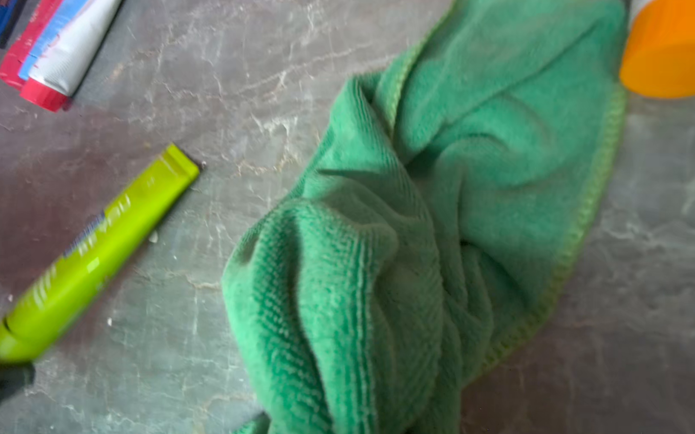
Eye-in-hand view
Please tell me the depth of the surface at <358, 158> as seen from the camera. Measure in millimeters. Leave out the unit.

110

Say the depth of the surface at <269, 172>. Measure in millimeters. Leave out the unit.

170

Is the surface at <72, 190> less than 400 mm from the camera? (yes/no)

Yes.

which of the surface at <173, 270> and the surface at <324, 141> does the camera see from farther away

surface at <173, 270>

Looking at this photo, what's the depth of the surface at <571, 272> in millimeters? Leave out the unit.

103

